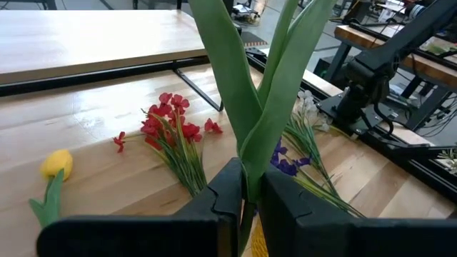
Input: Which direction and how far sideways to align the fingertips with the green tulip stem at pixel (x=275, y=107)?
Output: Right 0.9 centimetres.
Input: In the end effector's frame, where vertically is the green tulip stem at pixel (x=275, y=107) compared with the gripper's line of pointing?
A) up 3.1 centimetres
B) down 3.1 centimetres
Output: A
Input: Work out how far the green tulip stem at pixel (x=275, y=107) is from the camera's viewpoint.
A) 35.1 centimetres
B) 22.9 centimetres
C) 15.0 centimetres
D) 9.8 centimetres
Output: D
